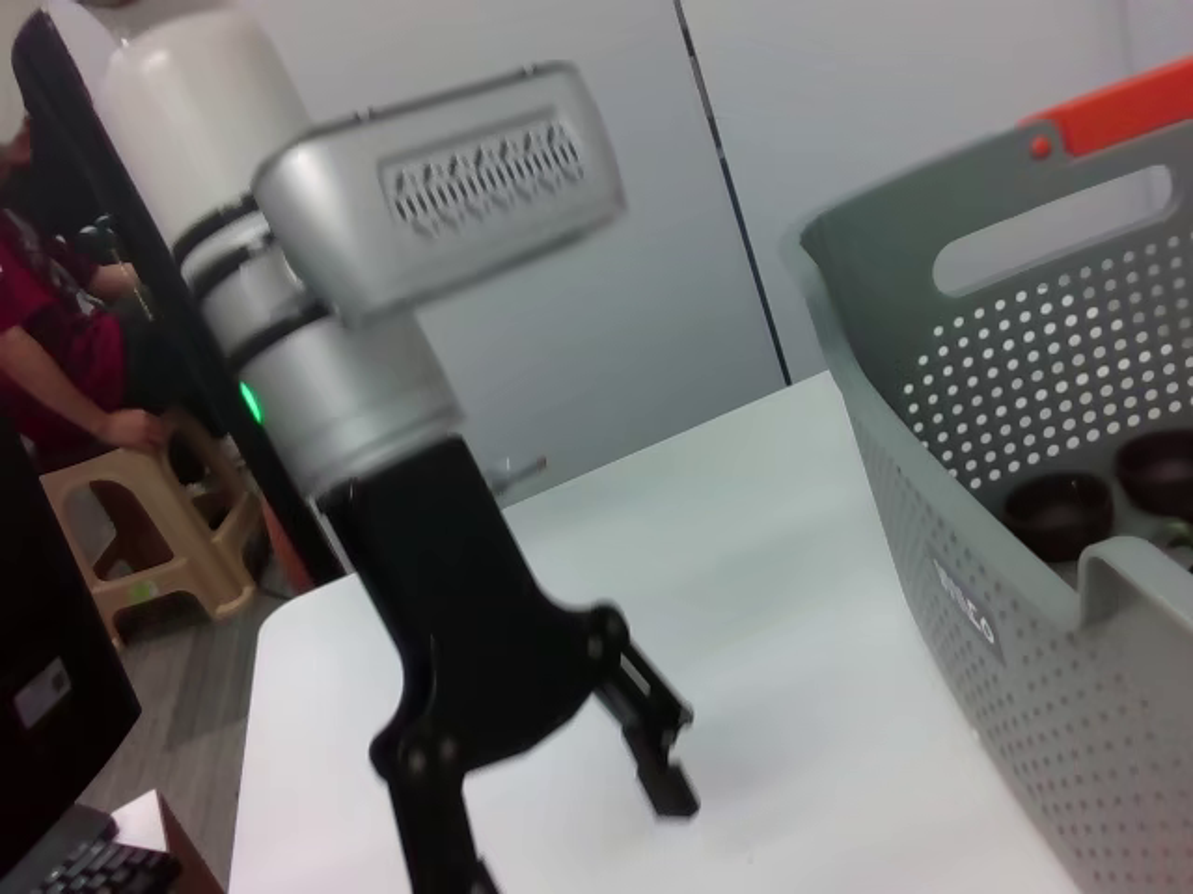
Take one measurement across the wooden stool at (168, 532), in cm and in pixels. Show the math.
Real size ≈ 40.6 cm
Edges: (131, 451), (203, 607)
Apparent size = √((203 − 131)² + (607 − 451)²) = 172 px
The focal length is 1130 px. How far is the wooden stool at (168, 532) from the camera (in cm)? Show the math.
Distance from the camera = focal length × real size / apparent size = 1130 × 40.6 / 172 = 266.7 cm
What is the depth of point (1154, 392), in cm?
54.8
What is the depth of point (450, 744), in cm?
34.9
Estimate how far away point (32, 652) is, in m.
0.852
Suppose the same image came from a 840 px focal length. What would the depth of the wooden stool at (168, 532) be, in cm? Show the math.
Distance from the camera = focal length × real size / apparent size = 840 × 40.6 / 172 = 198.3 cm
